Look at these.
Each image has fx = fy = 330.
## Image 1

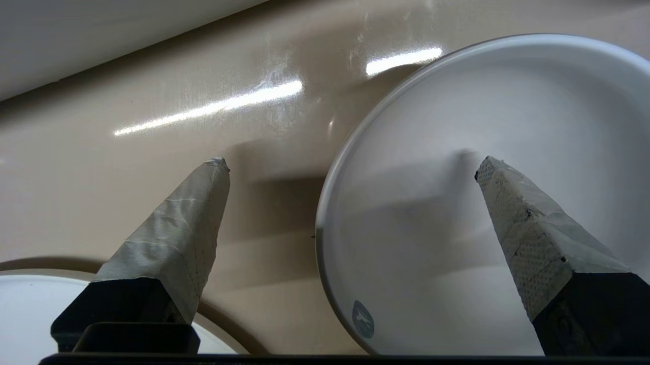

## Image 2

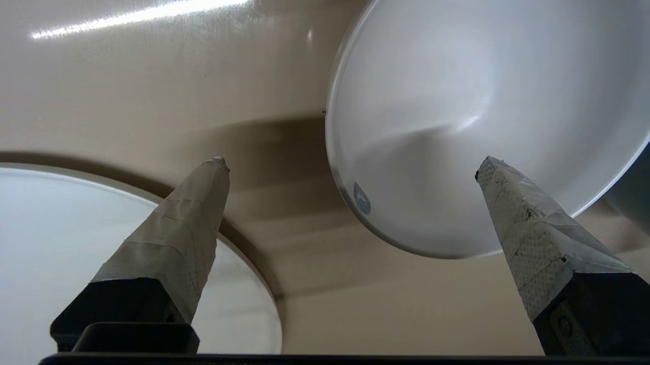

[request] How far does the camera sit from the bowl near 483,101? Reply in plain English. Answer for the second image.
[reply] Around 15.8 centimetres.
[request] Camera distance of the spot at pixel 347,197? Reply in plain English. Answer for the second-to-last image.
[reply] About 12.7 centimetres from the camera.
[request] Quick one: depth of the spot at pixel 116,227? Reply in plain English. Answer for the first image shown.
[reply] I'd say 17.2 centimetres.
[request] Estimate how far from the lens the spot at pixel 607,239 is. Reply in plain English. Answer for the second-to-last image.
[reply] It's about 11.9 centimetres away.
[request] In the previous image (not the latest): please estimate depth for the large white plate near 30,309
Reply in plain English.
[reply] It's about 17.9 centimetres away.
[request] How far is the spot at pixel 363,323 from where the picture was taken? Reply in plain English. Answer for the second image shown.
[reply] Roughly 25.0 centimetres from the viewpoint.
